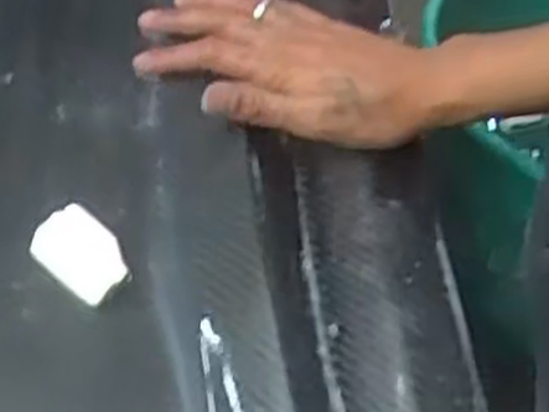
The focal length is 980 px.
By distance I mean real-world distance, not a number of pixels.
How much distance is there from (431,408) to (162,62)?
24.1 cm

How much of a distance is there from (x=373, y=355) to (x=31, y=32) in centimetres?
26.4

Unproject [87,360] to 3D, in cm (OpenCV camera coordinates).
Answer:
(-8.5, 7.0, 44.5)

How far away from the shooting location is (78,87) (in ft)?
1.78

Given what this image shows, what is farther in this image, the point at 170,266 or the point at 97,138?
the point at 97,138

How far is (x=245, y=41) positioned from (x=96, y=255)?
0.535 feet

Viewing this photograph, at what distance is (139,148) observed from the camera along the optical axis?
52.9 cm

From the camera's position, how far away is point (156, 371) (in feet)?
1.46

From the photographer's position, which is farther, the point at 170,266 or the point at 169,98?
the point at 169,98

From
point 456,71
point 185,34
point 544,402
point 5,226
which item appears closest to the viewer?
point 544,402

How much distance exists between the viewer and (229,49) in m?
0.55

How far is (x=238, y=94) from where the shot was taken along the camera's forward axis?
1.731 feet

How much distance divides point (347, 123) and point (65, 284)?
0.18 m

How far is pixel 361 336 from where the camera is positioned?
0.49 m

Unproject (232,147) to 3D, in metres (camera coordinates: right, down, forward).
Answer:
(-0.023, -0.032, 0.531)

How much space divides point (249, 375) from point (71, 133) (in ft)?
0.57

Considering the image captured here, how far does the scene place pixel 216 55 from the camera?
548 mm

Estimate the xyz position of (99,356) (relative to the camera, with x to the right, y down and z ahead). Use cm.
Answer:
(-8.0, 6.9, 44.8)

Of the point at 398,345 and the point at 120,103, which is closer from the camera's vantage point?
the point at 398,345

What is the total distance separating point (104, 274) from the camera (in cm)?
46.2

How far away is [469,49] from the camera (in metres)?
0.53

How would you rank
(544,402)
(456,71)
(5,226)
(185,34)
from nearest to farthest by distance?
(544,402) → (5,226) → (456,71) → (185,34)

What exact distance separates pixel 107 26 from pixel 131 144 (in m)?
0.08
